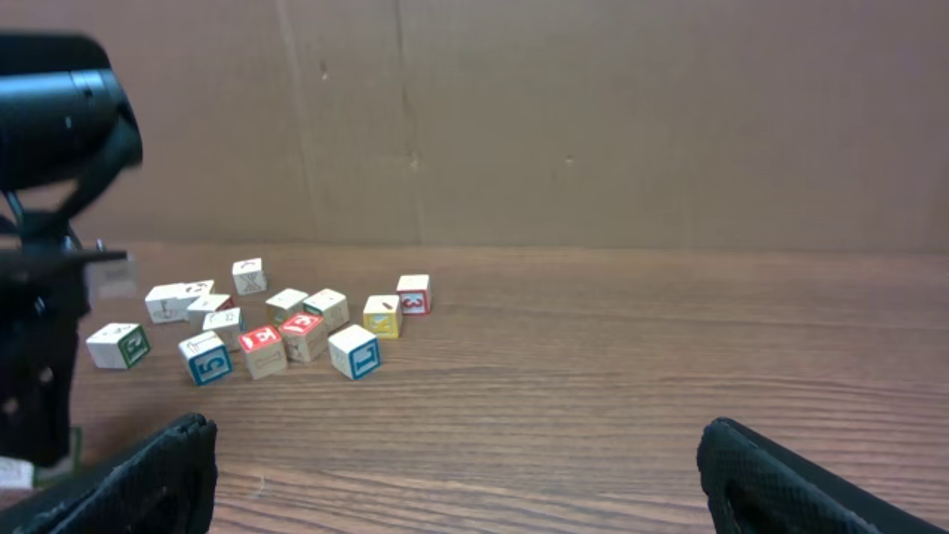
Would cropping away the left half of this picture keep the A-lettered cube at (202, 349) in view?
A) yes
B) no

B)

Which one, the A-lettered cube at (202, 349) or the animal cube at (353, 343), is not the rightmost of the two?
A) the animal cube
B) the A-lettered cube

B)

